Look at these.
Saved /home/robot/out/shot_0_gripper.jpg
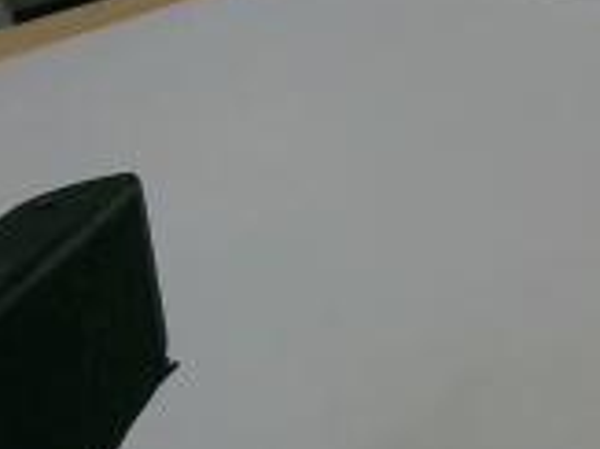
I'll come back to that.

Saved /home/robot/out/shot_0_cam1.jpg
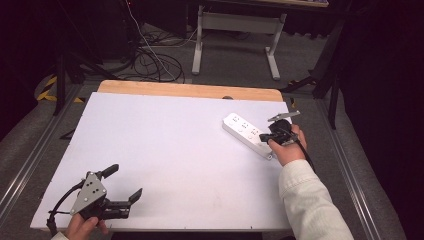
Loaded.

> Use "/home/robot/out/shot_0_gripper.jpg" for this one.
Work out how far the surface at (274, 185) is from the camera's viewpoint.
about 12.9 inches
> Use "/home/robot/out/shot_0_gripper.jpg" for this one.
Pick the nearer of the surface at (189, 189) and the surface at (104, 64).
the surface at (189, 189)
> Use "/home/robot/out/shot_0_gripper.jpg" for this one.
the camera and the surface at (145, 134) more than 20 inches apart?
no
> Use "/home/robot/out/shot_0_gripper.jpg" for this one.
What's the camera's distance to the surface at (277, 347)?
about 9.9 inches
